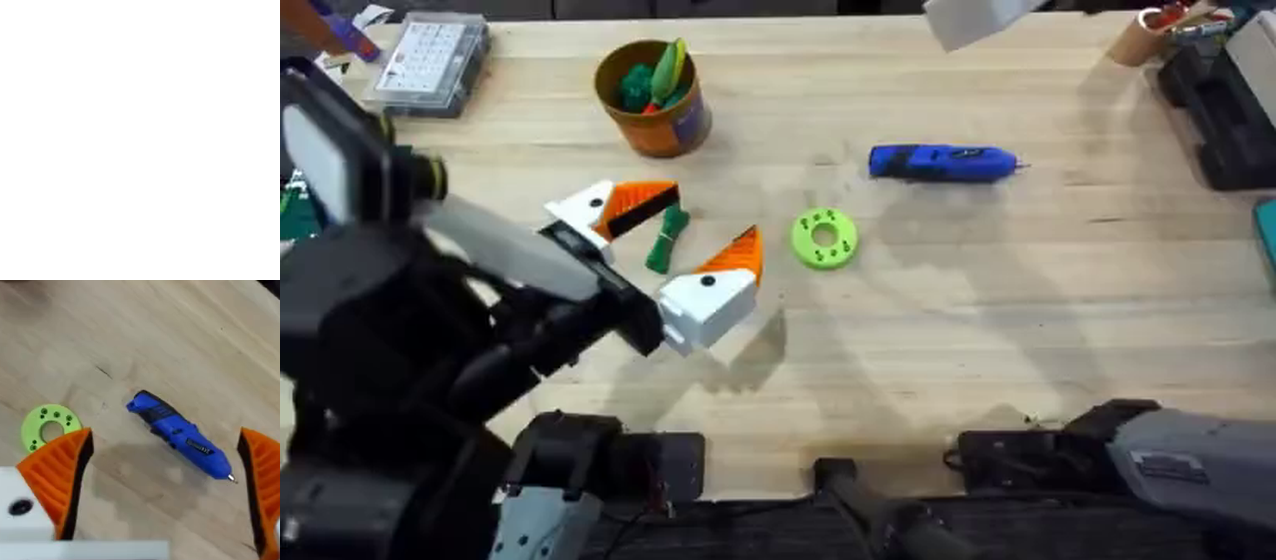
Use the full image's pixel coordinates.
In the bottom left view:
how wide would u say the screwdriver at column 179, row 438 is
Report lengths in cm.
About 5.3 cm, judging by the image.
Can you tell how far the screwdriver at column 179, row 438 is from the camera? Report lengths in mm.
Its depth is about 485 mm.
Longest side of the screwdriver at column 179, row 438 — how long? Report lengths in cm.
Around 20.3 cm long.
